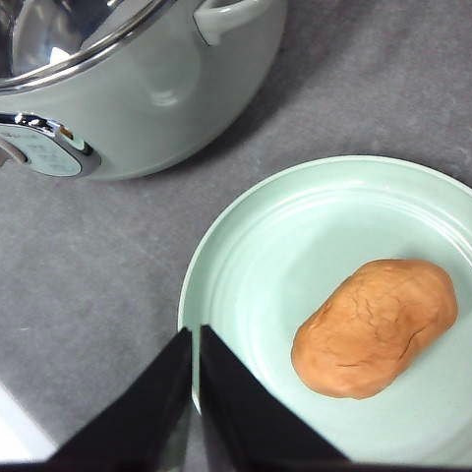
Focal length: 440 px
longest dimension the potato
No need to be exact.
9 centimetres
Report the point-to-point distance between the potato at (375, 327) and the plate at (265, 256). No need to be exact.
10 centimetres
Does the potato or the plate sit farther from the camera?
the plate
